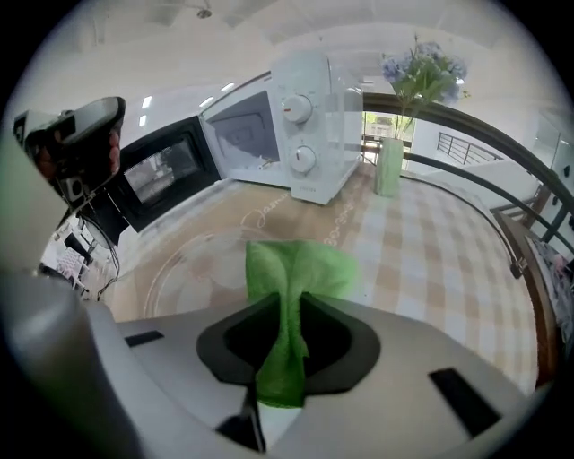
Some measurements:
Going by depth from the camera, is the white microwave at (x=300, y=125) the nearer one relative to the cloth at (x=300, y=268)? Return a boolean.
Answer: false
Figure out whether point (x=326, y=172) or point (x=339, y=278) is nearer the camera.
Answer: point (x=339, y=278)
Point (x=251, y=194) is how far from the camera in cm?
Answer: 35.7 centimeters
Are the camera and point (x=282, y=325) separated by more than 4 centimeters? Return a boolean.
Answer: true
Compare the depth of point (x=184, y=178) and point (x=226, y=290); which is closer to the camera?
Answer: point (x=226, y=290)
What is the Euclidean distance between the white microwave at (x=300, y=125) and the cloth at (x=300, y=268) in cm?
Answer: 19.4 centimeters
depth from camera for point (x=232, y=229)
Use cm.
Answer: 25.0 centimeters
